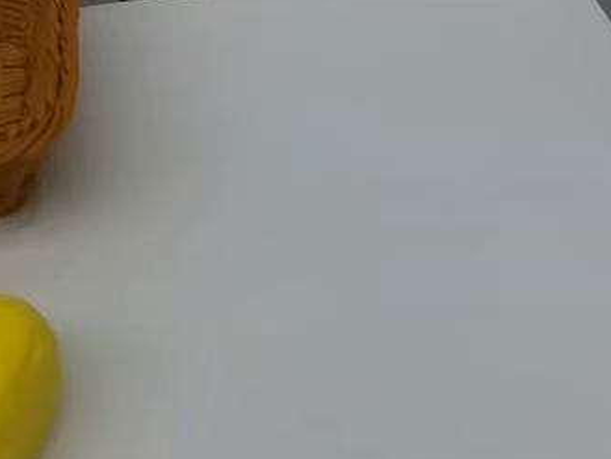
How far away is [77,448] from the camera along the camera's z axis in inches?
17.33

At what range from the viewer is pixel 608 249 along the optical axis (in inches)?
20.85

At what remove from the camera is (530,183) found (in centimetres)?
56.6

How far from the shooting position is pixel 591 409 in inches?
18.06

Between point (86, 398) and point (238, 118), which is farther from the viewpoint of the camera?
point (238, 118)

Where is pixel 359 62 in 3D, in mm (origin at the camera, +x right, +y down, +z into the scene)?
(30, -94, 642)

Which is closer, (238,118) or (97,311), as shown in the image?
(97,311)

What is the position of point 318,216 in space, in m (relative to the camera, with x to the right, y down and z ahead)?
(0.006, -0.006, 0.545)

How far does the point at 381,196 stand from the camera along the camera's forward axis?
55.7 centimetres

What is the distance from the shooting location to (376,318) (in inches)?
19.47

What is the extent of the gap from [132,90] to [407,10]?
17.6 centimetres

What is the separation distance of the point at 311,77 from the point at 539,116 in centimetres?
12.6

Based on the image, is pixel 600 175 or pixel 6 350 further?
pixel 600 175

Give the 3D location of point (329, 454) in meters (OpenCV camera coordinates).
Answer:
(0.010, 0.089, 0.440)

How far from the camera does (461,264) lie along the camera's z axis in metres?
0.521

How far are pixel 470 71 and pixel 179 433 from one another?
292 millimetres

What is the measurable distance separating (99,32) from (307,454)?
0.326 metres

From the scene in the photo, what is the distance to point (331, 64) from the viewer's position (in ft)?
2.102

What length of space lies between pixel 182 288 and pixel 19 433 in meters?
0.122

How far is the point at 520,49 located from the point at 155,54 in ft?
0.683

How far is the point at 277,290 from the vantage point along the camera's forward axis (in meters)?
0.507
